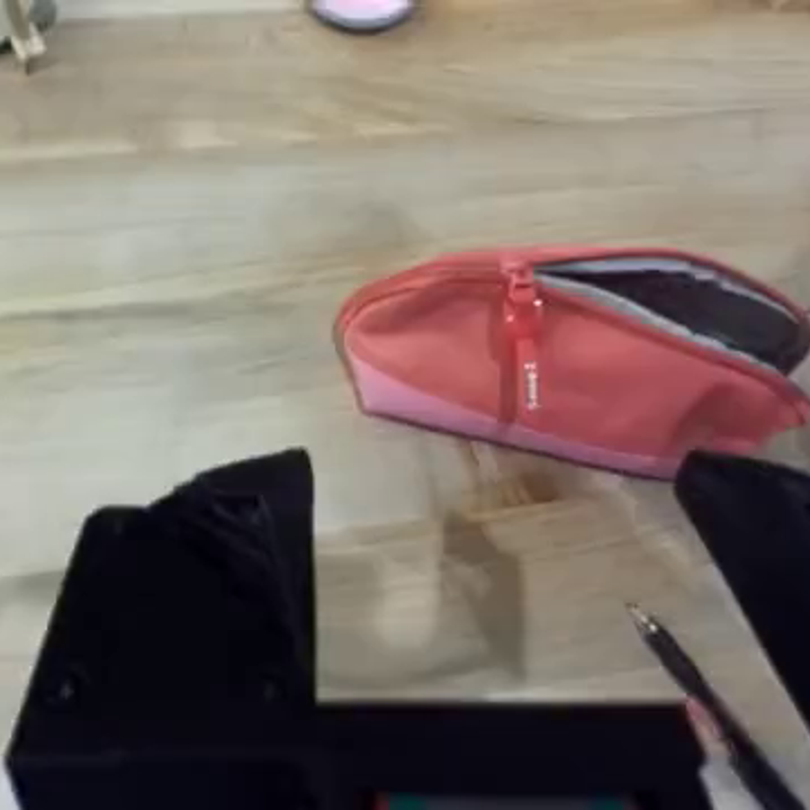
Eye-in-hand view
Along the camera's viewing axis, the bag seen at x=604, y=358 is 38.3 cm out.
